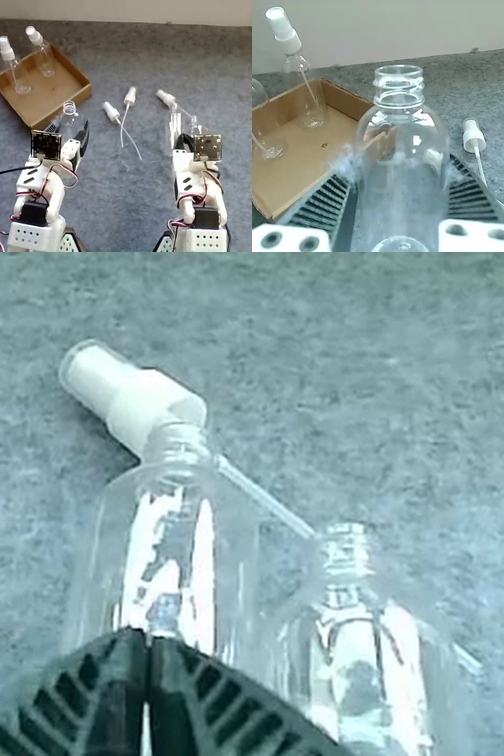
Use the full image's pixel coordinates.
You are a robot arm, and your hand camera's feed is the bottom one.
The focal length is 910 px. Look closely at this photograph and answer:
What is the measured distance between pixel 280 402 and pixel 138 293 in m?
0.07

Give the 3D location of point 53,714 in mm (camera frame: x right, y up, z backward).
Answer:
(-24, -25, -110)

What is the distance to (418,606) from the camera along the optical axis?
0.747 feet

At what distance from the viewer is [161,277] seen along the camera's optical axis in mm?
306

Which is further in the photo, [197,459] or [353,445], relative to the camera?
[353,445]

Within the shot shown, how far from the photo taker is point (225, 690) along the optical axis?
0.370 ft

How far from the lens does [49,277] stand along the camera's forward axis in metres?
0.30

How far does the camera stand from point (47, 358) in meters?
0.28

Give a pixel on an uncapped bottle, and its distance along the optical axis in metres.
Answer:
(371,659), 0.180 metres

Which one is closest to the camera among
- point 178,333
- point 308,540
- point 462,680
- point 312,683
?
point 312,683

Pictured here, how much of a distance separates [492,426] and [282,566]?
0.09 meters

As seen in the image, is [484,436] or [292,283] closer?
[484,436]

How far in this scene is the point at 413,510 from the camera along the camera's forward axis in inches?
9.85

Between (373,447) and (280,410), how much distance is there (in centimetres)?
3.0

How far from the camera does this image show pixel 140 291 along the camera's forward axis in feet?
0.98

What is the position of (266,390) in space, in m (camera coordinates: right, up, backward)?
(0.004, 0.034, -0.275)

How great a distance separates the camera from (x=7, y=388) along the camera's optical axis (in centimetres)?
26.5

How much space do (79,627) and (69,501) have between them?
0.04 metres
